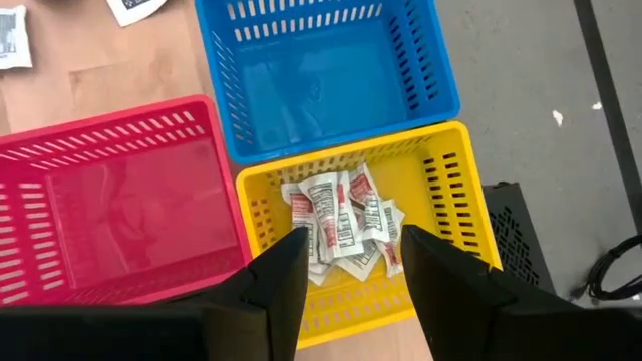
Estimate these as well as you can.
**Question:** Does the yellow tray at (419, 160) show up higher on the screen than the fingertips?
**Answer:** Yes.

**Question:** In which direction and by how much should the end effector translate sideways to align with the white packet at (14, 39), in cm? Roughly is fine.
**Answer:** Left by 23 centimetres.

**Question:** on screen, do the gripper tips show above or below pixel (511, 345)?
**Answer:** Above.

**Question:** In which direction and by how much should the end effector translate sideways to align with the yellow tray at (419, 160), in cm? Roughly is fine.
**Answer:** Right by 7 centimetres.

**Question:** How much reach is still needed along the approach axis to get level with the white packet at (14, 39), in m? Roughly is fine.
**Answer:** 0.16 metres.

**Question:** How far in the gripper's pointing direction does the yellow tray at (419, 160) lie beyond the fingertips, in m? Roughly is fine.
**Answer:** 0.15 metres.

